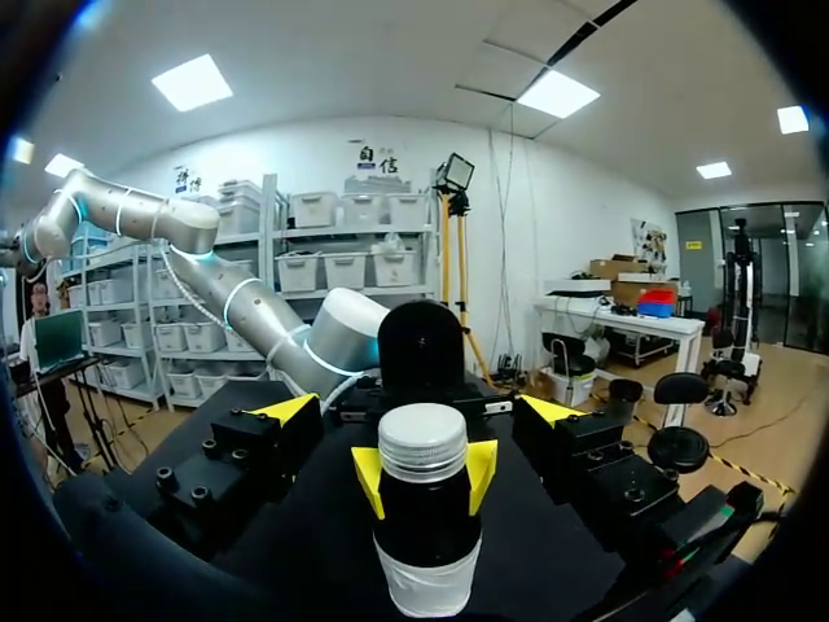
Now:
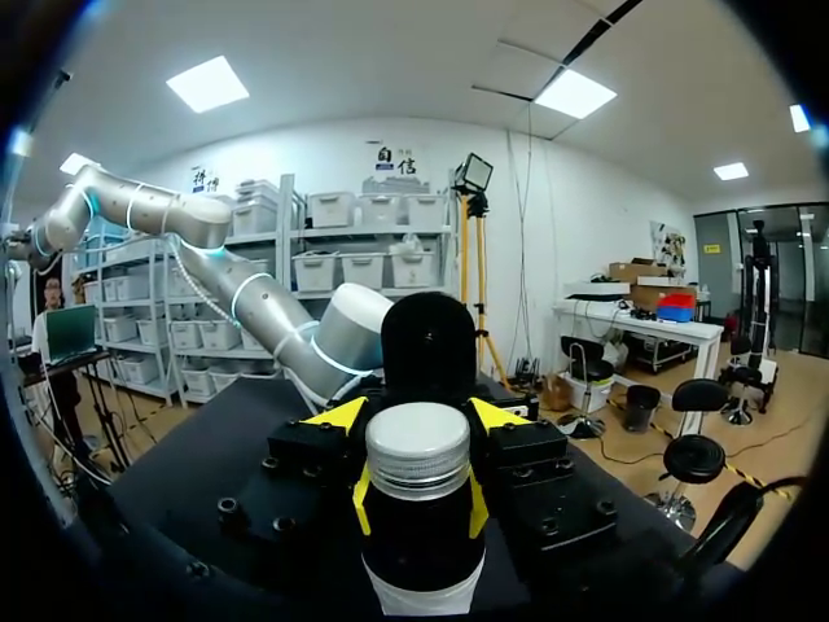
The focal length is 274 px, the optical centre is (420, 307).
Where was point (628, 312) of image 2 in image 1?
[609, 308]
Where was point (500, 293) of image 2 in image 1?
[481, 290]
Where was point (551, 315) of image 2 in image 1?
[532, 311]
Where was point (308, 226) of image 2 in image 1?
[291, 226]
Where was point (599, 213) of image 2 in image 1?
[579, 210]
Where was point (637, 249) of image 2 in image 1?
[618, 246]
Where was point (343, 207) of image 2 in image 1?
[326, 207]
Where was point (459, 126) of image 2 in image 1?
[441, 125]
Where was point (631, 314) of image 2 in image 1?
[612, 310]
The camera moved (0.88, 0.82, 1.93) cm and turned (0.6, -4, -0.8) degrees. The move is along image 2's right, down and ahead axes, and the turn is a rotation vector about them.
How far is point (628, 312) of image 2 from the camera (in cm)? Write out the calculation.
In image 1: (609, 308)
Lens distortion: too large to triangulate
Estimated depth ~ 150.7 cm
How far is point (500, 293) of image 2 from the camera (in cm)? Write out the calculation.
In image 1: (481, 290)
Lens distortion: small
Without the rotation = (481, 290) rotated by (-0.6, 4, 0.8) degrees = (502, 294)
Parallax in x = 502 - 500 = 2 px, too small to triangulate
Estimated depth ~ 234.3 cm
